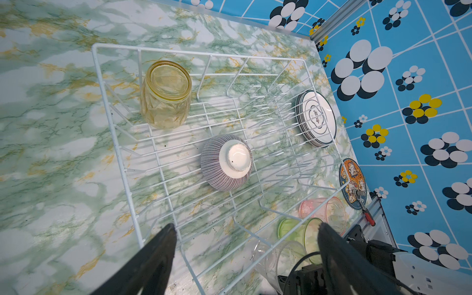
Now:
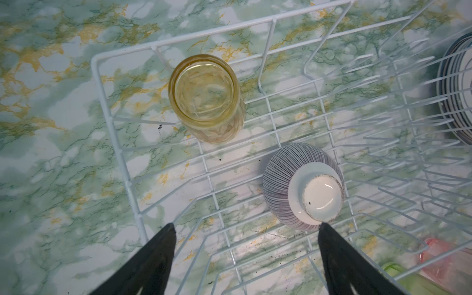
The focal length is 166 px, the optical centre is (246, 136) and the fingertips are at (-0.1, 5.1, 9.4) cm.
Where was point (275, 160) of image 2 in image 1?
[210, 141]
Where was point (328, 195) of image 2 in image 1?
[242, 155]
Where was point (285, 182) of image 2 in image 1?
[217, 151]
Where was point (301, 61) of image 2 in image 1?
[225, 87]
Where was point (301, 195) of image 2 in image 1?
[227, 156]
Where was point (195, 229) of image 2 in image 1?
[138, 204]
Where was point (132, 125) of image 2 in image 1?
[80, 111]
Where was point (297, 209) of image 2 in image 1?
[225, 166]
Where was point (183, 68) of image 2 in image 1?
[156, 66]
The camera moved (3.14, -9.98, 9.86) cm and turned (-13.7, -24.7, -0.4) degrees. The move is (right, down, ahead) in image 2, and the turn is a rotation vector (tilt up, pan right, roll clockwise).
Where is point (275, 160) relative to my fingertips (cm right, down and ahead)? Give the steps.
In image 1: (210, 141)
Lens distortion: small
Without the rotation = (210, 141) rotated by (13.7, 24.7, 0.4) degrees = (283, 100)
Parallax in y = 100 − 160 = -60 px
Pixels from centre = 100 − 136 = -36 px
Depth = (focal length × move down − pixels from centre × move ahead) / parallax = (166 × (-9.98) − (-36) × 9.86) / (-60) = (-1656.68 − (-354.96)) / (-60) = -1301.72 / (-60) = 21.7 cm
Right of the camera ≈ 3.9 cm
Down from the camera ≈ 2.9 cm
Offset = (right, down, depth) − fingertips = (3.9, 2.9, 21.7) − (-0.1, 5.1, 9.4) = (4.0, -2.2, 12.3) cm
If I closed now, would that point be between the fingertips? no
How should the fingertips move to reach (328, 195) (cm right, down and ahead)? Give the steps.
In image 1: (242, 155)
Lens distortion: small
Without the rotation = (242, 155) rotated by (13.7, 24.7, 0.4) degrees = (318, 115)
Parallax in y = 115 − 195 = -80 px
Pixels from centre = 115 − 136 = -21 px
Depth = (focal length × move down − pixels from centre × move ahead) / parallax = (166 × (-9.98) − (-21) × 9.86) / (-80) = (-1656.68 − (-207.06)) / (-80) = -1449.62 / (-80) = 18.1 cm
Right of the camera ≈ 8.9 cm
Down from the camera ≈ 6.0 cm
Offset = (right, down, depth) − fingertips = (8.9, 6.0, 18.1) − (-0.1, 5.1, 9.4) = (9.0, 0.9, 8.7) cm
If I closed now, would that point be between the fingertips? no
